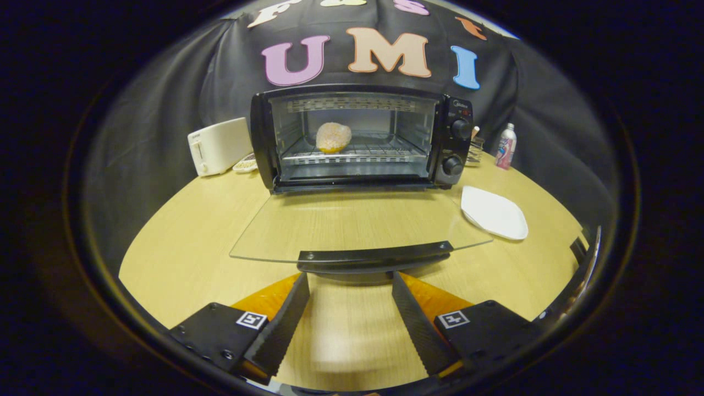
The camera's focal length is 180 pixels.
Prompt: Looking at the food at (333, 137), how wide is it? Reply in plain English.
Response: Approximately 2.3 in.

